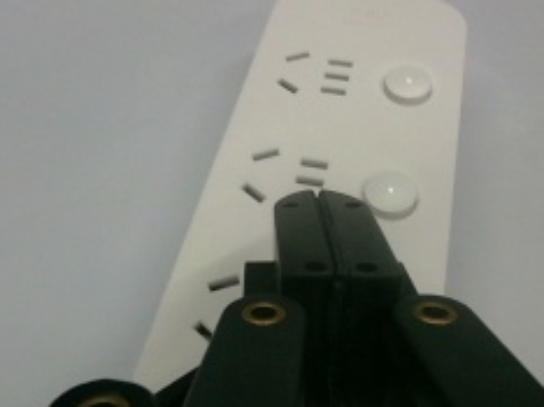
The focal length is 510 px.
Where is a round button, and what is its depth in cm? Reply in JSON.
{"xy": [391, 191], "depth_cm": 13.8}
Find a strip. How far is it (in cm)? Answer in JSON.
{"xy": [356, 108], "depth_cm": 15.8}
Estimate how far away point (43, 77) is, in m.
0.22
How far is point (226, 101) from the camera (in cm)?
20.5
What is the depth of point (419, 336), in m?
0.07
